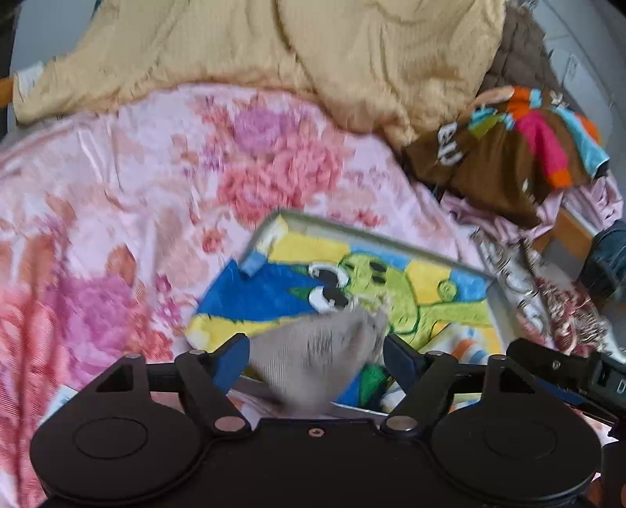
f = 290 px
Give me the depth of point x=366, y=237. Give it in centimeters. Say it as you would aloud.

forty centimetres

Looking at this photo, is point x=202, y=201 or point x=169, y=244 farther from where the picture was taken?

point x=202, y=201

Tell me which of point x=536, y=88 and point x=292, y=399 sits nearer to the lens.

point x=292, y=399

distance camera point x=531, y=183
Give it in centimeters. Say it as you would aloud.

forty-four centimetres

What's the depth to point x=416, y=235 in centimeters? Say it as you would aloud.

forty-nine centimetres

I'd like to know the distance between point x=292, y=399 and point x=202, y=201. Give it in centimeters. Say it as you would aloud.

thirty-two centimetres

